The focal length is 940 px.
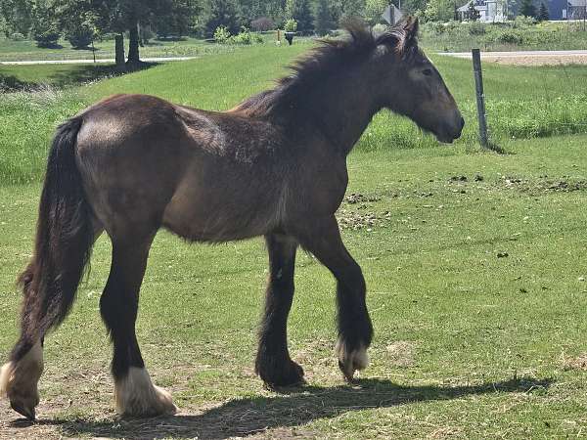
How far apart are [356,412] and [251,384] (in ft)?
3.97

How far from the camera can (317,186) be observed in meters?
6.62

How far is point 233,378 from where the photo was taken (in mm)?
6836

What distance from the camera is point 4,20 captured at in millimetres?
61375

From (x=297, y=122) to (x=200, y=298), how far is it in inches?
115

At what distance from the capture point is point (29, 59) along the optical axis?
69312 mm

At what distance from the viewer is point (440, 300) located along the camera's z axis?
873cm

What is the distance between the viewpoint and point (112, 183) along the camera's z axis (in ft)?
18.7

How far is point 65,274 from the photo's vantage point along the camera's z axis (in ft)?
18.8

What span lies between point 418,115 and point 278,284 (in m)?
1.79

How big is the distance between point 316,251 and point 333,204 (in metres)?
0.36

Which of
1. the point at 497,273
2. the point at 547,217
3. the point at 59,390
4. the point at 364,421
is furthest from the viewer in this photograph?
the point at 547,217

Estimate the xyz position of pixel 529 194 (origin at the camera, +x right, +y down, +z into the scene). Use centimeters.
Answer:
(349, -38, 1390)

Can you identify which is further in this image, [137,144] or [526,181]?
[526,181]

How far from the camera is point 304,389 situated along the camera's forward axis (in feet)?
21.8

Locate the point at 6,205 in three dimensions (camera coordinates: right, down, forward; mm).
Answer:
(-4449, -220, 14562)

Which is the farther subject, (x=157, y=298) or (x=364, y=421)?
(x=157, y=298)

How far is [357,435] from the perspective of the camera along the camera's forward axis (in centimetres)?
530

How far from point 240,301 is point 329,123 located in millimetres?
2621

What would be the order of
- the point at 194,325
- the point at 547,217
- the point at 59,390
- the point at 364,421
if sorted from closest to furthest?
the point at 364,421
the point at 59,390
the point at 194,325
the point at 547,217

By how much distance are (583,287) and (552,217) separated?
3.42 meters

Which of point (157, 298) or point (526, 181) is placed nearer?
point (157, 298)

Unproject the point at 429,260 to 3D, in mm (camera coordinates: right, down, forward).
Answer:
(1503, 447, 10352)
